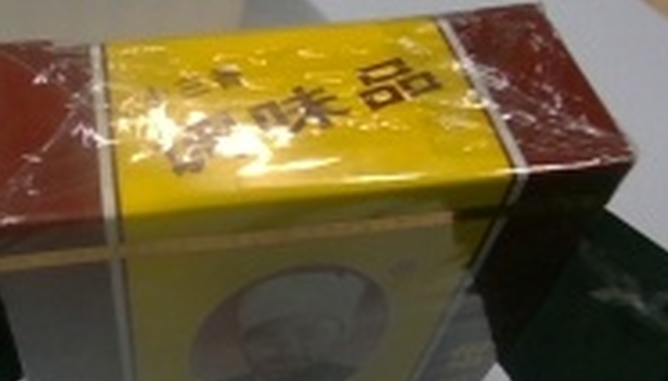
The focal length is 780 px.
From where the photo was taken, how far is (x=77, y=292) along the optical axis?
0.064 meters

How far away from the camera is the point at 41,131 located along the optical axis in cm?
6.1

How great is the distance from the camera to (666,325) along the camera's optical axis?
0.241 feet

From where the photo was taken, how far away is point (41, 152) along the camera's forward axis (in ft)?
0.197

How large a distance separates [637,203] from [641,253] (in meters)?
0.226

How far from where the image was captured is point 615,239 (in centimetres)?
8.5

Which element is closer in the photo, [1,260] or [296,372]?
[1,260]

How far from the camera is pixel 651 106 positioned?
0.330m

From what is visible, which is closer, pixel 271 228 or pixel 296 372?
pixel 271 228

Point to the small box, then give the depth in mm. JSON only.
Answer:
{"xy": [267, 292], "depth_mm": 71}

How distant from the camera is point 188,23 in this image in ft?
0.835

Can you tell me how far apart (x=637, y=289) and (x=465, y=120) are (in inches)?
0.94

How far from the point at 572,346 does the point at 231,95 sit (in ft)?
0.144

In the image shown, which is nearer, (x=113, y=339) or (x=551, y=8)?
(x=113, y=339)

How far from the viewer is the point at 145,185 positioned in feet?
0.196

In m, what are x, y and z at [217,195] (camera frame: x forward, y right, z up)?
(0.060, -0.009, 0.000)

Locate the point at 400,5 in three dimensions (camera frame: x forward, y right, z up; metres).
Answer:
(0.345, 0.026, 0.079)
